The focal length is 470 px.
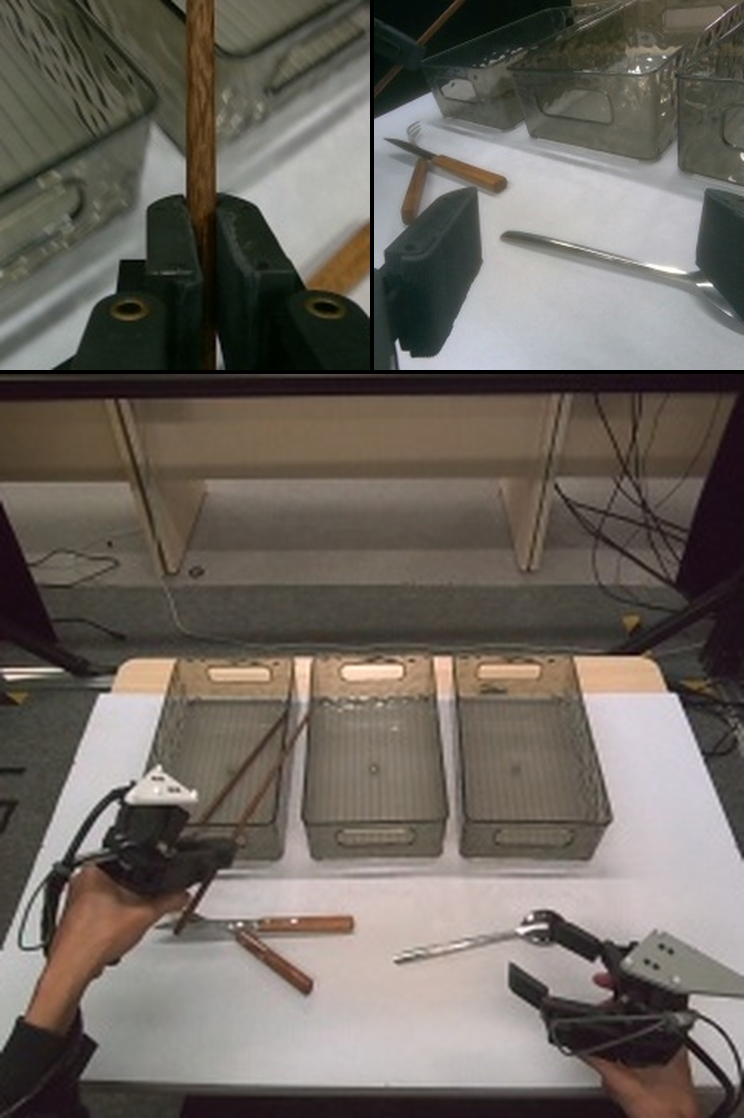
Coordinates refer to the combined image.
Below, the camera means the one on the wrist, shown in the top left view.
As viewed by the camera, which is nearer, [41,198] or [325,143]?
[41,198]

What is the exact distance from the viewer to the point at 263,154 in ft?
0.803

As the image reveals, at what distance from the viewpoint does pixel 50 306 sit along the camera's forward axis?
0.635 feet

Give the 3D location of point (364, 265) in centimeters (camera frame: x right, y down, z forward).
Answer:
(7.9, 3.6, 21.1)

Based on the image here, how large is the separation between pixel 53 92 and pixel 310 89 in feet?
0.455

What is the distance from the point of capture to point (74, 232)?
0.631ft

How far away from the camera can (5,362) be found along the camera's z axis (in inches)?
7.10

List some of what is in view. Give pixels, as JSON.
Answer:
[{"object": "chopstick", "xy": [200, 94]}]

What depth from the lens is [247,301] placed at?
2.96 inches

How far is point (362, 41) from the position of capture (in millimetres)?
259

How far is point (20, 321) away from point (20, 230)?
0.177ft

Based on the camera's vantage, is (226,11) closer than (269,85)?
No

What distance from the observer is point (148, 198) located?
0.735 feet

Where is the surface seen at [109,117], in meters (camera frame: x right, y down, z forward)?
(-0.033, -0.029, 0.202)

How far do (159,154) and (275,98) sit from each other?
0.208ft

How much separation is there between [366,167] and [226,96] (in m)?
0.101

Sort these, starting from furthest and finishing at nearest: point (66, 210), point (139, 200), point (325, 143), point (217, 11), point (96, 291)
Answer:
point (217, 11)
point (325, 143)
point (139, 200)
point (96, 291)
point (66, 210)

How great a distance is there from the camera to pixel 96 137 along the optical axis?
0.479ft
